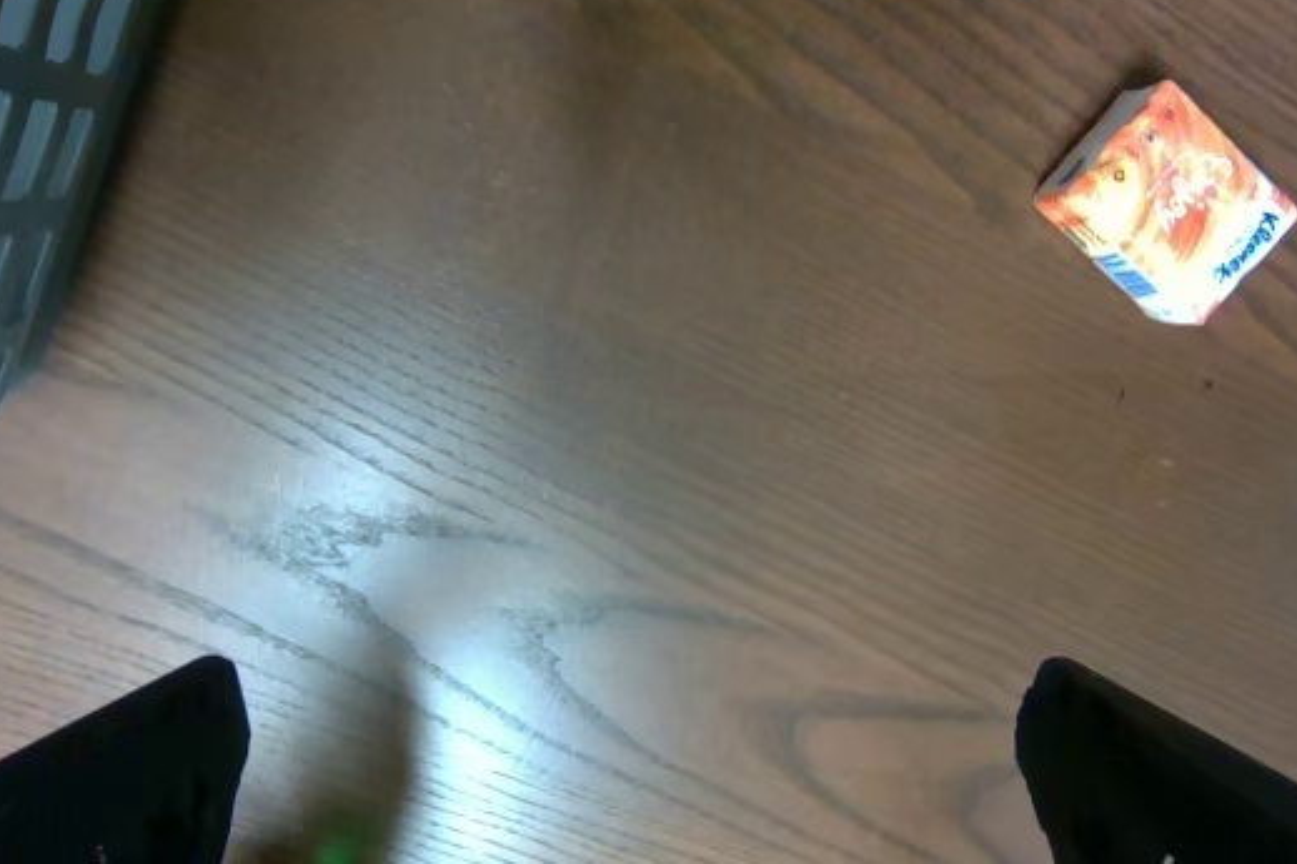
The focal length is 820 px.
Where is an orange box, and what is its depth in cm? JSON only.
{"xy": [1160, 199], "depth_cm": 27.8}
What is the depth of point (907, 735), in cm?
35.0
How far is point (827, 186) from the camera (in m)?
0.29
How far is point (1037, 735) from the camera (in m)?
0.09
